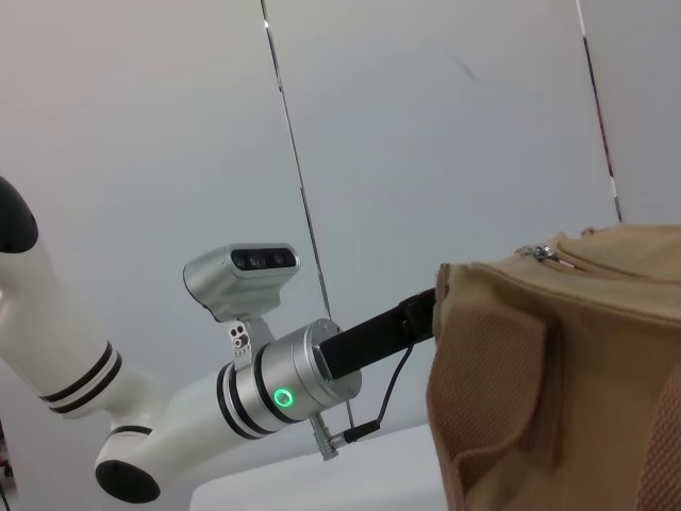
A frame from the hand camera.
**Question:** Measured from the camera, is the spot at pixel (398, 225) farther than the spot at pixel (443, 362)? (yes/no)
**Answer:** yes

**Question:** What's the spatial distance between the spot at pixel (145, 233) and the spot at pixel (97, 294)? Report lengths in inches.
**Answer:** It comes to 3.4 inches.

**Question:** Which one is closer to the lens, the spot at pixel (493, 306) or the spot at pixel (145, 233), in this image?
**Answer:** Going with the spot at pixel (493, 306).

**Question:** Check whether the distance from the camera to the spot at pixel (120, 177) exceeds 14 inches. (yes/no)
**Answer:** yes

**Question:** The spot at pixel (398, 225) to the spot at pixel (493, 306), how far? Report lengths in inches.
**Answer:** Straight line: 19.7 inches.

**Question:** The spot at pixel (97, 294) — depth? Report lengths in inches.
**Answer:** The camera is 29.1 inches from the spot at pixel (97, 294).

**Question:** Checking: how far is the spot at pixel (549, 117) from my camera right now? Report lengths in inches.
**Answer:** Maybe 31.9 inches.

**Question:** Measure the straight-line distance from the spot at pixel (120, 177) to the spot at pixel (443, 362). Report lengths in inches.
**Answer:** About 21.9 inches, straight-line.

